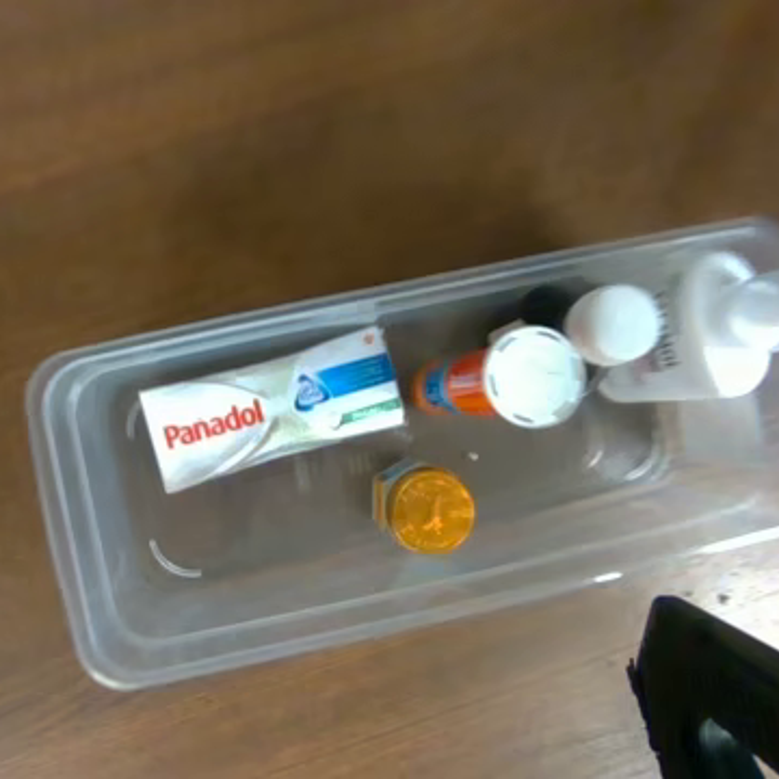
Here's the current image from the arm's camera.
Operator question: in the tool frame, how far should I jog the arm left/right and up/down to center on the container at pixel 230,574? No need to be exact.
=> Move 0.04 m to the left and 0.18 m down.
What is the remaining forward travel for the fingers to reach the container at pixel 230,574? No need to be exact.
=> Approx. 0.22 m.
